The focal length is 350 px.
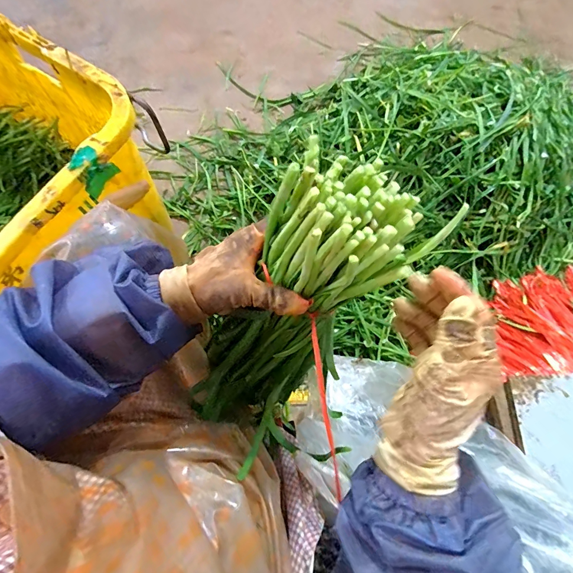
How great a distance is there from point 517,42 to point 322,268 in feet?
4.004

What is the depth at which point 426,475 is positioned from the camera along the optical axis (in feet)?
0.729

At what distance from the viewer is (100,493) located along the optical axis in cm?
26.7

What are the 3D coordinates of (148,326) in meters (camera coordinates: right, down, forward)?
(-0.112, 0.032, 0.282)

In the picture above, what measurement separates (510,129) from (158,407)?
0.763 metres

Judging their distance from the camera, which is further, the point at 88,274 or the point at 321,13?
the point at 321,13

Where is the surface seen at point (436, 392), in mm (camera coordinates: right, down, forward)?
(96, 68, 223)

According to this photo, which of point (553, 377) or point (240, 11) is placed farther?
point (240, 11)

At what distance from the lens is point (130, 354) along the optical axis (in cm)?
30.7

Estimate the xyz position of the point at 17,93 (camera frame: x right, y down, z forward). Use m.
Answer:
(-0.489, -0.350, 0.634)

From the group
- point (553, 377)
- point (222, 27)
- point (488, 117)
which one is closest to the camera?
point (553, 377)

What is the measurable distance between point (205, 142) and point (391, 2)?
85.8cm

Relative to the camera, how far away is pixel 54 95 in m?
0.586

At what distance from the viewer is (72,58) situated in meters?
0.473

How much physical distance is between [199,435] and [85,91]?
0.507m

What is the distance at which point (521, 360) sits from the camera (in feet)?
1.519

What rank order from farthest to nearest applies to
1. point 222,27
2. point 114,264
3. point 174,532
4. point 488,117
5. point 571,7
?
point 571,7
point 222,27
point 488,117
point 114,264
point 174,532

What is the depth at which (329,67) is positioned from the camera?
1.016 m

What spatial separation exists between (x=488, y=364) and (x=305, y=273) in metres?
0.142

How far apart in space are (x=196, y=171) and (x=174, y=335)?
0.625m

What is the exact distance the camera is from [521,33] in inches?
41.52

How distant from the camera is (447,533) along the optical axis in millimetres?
214

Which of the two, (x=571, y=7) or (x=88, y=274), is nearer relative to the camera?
(x=88, y=274)
